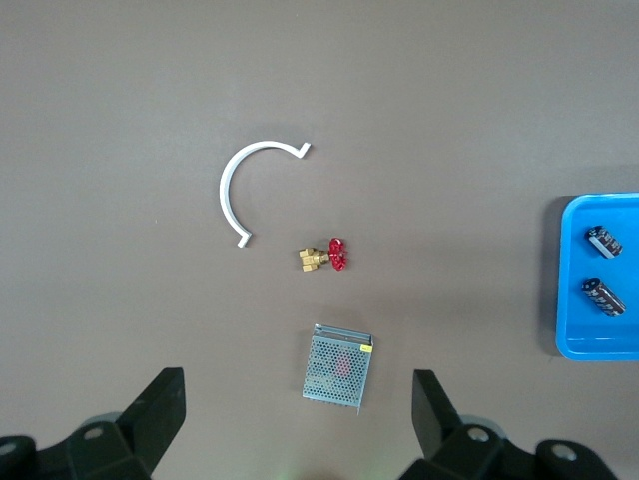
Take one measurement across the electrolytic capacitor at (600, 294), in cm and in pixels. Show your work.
True span ≈ 7.1 cm
Edges: (586, 280), (620, 314)
Apparent span = √((620 - 586)² + (314 - 280)²) = 48 px
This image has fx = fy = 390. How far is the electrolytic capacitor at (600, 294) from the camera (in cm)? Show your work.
Depth = focal length × true span / apparent span = 390 × 7.1 / 48 = 57.7 cm
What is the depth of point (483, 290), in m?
0.639
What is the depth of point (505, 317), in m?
0.643
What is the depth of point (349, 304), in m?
0.656
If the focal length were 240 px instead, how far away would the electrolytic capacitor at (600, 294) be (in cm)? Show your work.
Depth = focal length × true span / apparent span = 240 × 7.1 / 48 = 35.5 cm
